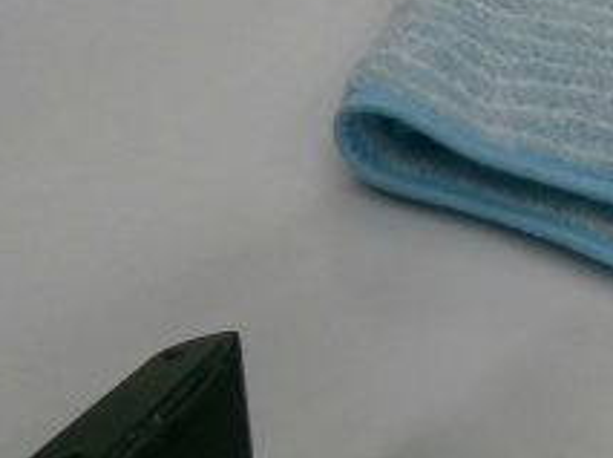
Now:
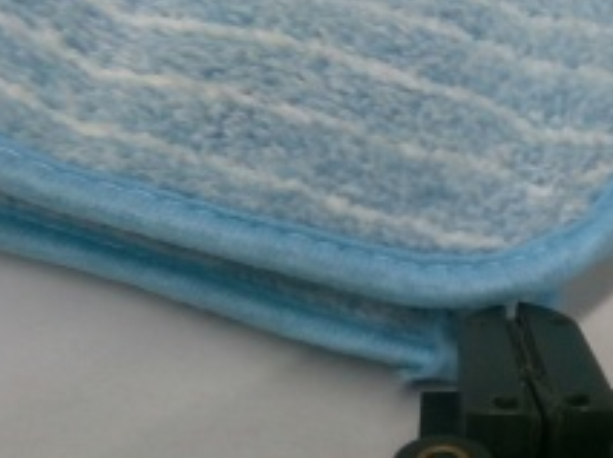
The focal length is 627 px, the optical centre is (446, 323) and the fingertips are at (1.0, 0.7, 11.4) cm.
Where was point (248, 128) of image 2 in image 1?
[582, 132]
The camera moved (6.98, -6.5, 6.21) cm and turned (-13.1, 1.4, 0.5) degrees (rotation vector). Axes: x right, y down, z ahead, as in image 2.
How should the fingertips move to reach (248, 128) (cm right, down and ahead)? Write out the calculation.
In image 1: (582, 132)
Lens distortion: small
With the camera's turn undone = (582, 132) rotated by (13.1, -1.4, -0.5) degrees = (577, -39)
Disparity in x = 577 - 248 = 329 px
Pixels from centre = 577 - 446 = 131 px
Depth = (focal length * move right - pixels from centre * move ahead) / disparity = (627 * 6.98 - 131 * 6.21) / 329 = (4376.46 - 813.51) / 329 = 3562.95 / 329 = 10.8 cm
Right of the camera = (x - centre x) * depth / focal length = (248 - 446) * 10.8 / 627 = -3.4 cm
Down from the camera = (y - centre y) * depth / focal length = (128 - 323) * 10.8 / 627 = -3.4 cm
From the fingertips = (right, down, depth) - fingertips = (-3.4, -3.4, 10.8) - (1.0, 0.7, 11.4) = (-4.4, -4.1, -0.6) cm
Would the fingertips close on that exact spot? no
